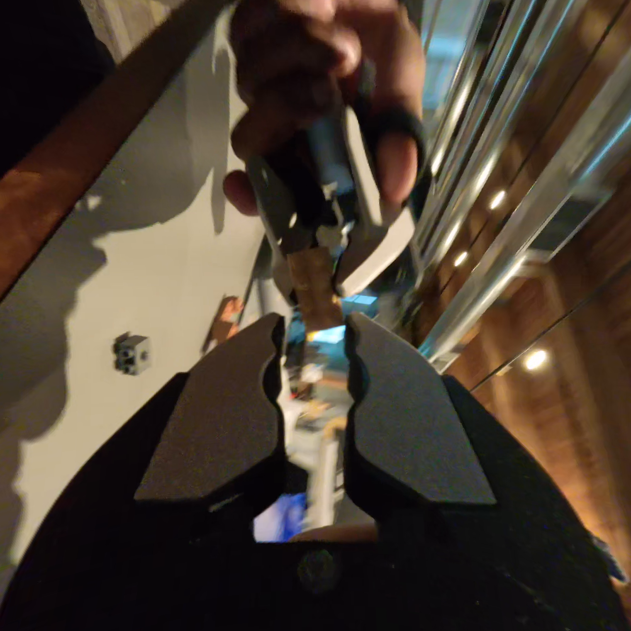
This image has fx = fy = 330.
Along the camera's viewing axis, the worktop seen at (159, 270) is 19.5 cm out.
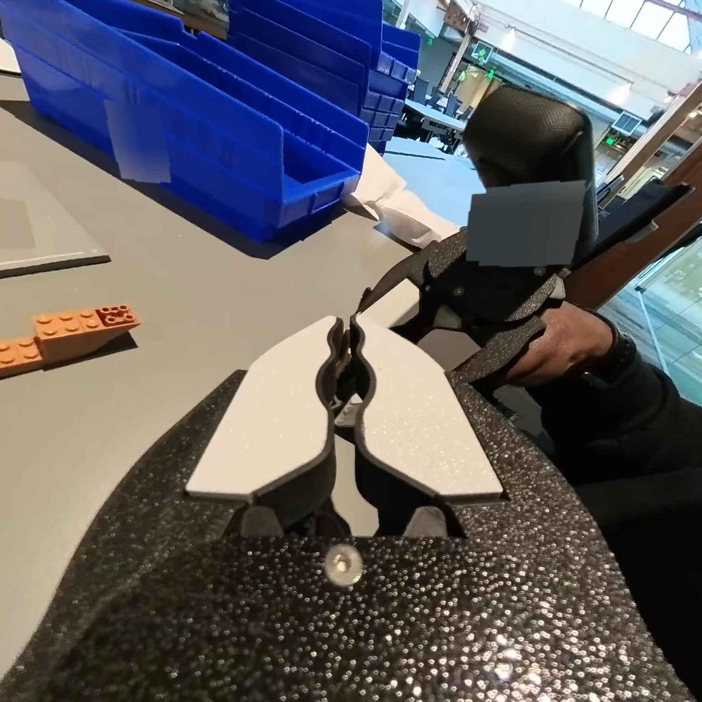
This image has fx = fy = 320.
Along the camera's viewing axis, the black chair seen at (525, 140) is 11.0 cm out.
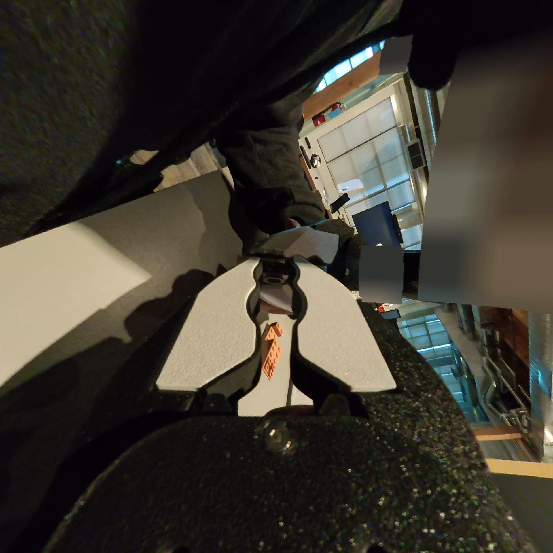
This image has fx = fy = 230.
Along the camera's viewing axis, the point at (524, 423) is 458.7 cm out.
